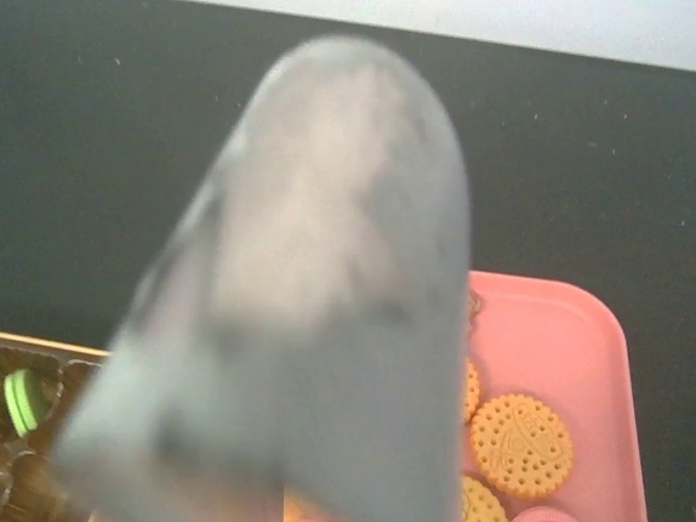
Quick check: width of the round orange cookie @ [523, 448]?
0.046 m
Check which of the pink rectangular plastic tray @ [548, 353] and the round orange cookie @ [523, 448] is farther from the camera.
The pink rectangular plastic tray
